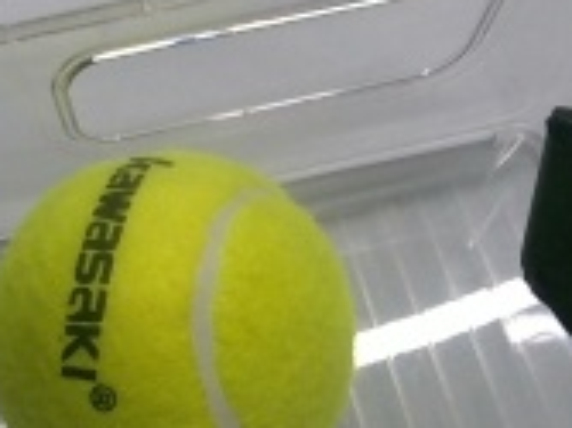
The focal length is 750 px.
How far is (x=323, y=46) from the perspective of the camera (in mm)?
210

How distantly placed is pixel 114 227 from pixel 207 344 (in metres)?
0.023

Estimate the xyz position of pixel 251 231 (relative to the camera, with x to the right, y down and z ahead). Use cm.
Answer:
(-0.6, 0.3, 12.1)

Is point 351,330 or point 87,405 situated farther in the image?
point 351,330

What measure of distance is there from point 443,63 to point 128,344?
0.135 metres

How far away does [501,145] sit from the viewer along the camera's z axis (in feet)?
0.658

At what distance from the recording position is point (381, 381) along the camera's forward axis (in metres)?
0.171

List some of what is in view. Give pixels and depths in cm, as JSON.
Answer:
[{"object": "yellow tennis ball", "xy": [169, 333], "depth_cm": 11.0}]

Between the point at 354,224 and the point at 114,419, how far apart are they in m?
0.091

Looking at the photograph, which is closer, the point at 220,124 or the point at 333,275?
the point at 333,275

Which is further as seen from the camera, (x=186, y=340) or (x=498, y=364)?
(x=498, y=364)

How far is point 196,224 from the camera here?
0.383 feet

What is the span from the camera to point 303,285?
0.407 feet

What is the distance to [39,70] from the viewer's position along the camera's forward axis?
12.7 centimetres

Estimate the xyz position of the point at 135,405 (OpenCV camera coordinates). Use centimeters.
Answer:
(-2.3, 2.9, 11.0)

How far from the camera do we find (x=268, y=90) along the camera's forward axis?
0.661ft

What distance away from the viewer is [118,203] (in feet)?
0.385
